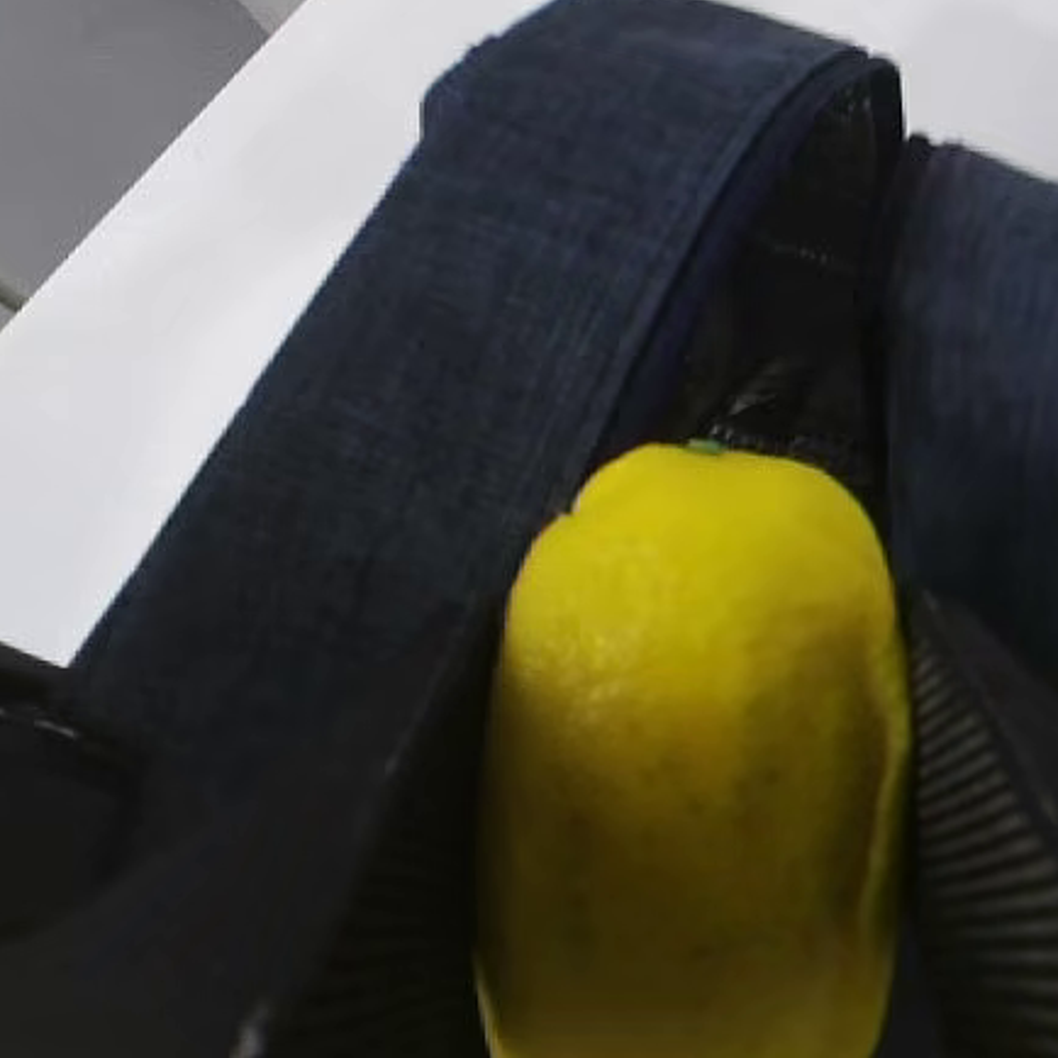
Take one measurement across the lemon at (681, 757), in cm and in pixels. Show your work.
Actual size: about 3.7 cm
Edges: (488, 745), (906, 773)
Apparent size = sqrt((906 - 488)^2 + (773 - 745)^2) = 419 px
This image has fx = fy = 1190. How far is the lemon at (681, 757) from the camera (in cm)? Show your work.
Distance = focal length * actual size / apparent size = 1190 * 3.7 / 419 = 10.5 cm
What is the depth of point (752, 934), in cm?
9.9
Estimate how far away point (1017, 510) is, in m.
0.153
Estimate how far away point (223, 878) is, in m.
0.073
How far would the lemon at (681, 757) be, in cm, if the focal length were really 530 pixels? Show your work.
Distance = focal length * actual size / apparent size = 530 * 3.7 / 419 = 4.7 cm
